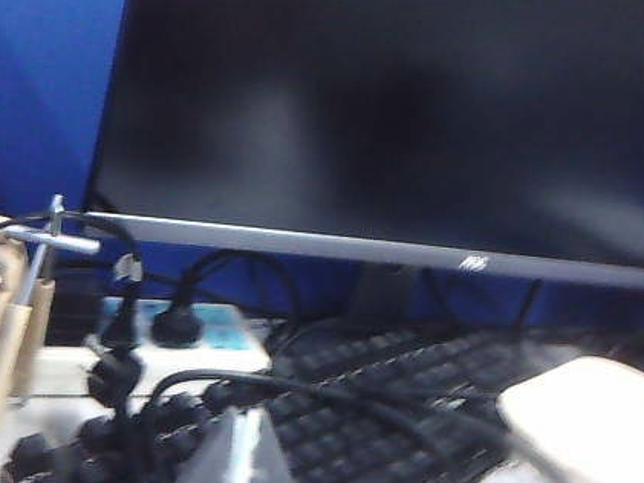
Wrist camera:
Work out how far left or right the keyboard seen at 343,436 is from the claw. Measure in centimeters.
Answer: 2.7 right
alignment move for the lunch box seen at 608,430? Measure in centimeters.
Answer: 19.3 right, 29.1 down
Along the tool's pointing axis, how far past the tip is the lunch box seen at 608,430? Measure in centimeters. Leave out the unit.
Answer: 23.4
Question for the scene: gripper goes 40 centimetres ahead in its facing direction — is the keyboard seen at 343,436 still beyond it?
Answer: No
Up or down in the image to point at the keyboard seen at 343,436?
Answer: down
